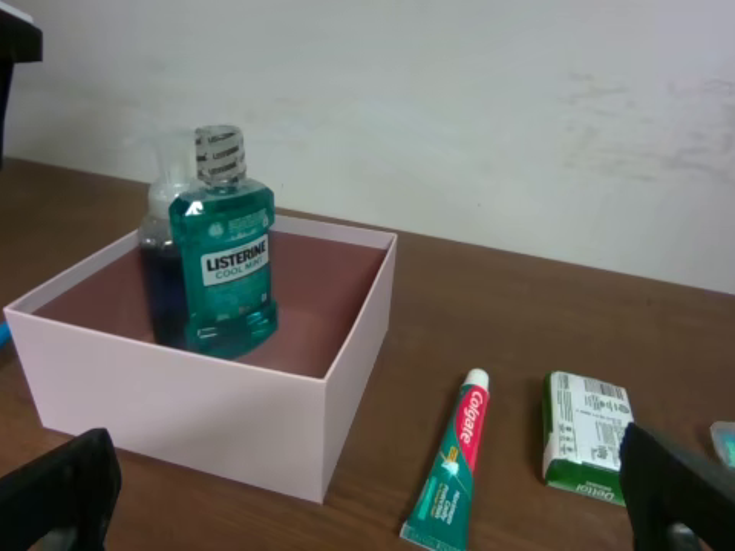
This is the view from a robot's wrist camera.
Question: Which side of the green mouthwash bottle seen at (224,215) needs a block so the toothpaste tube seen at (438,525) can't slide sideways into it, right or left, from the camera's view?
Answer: right

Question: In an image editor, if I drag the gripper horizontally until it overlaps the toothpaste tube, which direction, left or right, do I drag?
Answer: right

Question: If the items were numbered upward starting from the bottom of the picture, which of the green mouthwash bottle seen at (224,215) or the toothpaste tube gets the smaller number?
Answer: the toothpaste tube

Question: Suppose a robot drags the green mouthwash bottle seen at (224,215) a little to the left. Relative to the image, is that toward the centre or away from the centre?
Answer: away from the centre

